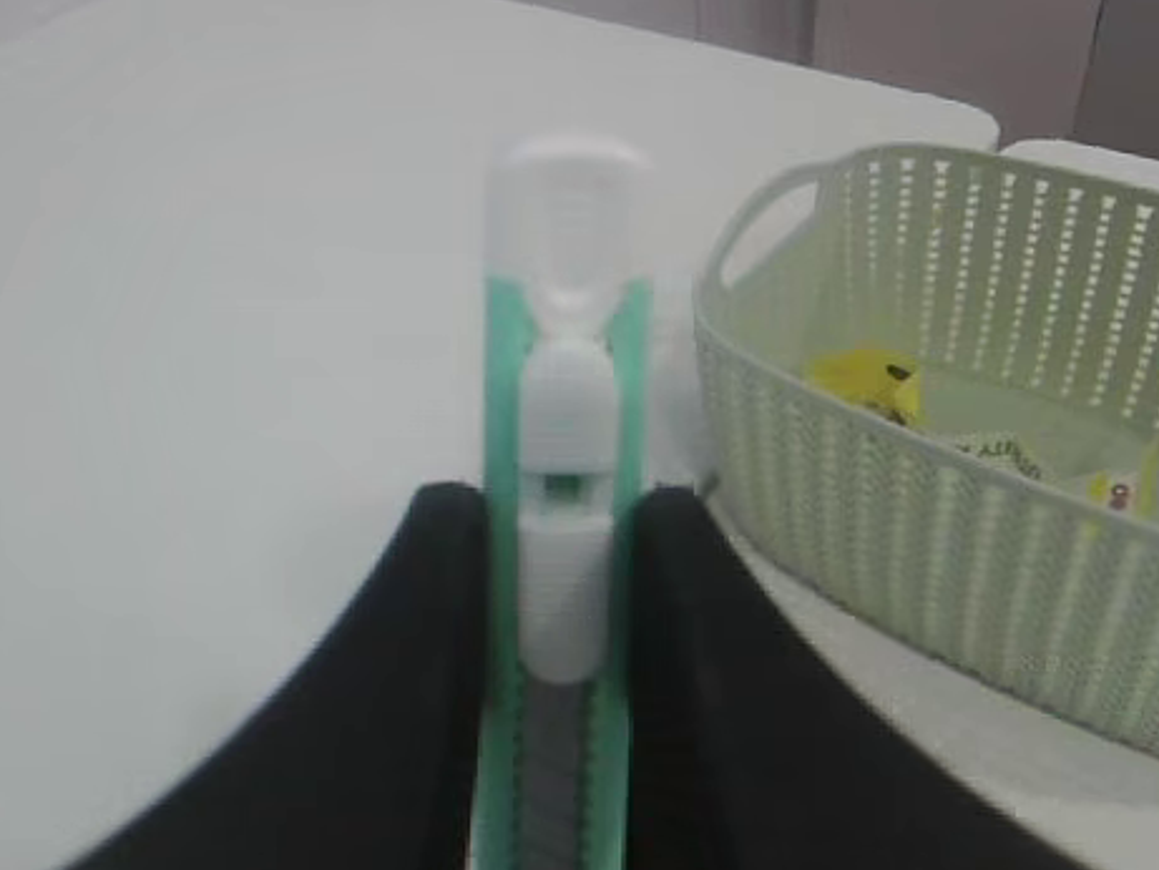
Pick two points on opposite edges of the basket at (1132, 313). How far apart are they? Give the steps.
Real size: about 17.1 cm
Opposite edges: (977, 676), (1096, 179)
Size in the image = sqrt((1096 - 977)^2 + (676 - 179)^2) = 511 px
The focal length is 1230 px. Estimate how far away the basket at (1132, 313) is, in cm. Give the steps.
Depth = focal length * real size / size in the image = 1230 * 17.1 / 511 = 41.2 cm
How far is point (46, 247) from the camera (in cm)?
61.2
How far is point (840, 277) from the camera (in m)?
0.47
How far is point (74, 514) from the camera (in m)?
0.45
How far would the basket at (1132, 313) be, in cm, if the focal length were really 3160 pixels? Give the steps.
Depth = focal length * real size / size in the image = 3160 * 17.1 / 511 = 105.7 cm
